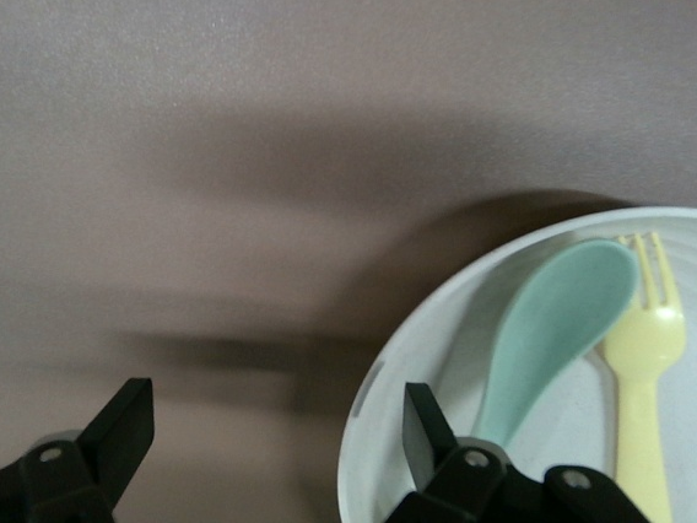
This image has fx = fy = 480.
On which side of the spoon @ 576,296, right or left as the camera sees it, should a brace go so it doesn't tip when the gripper pushes it sideways?

Right

If the wrist turned the camera toward the spoon @ 576,296, would it be turning left or right?

Right

To get the fork @ 646,341 centred in the shot as soon as possible, should the camera turn right or left?

Right

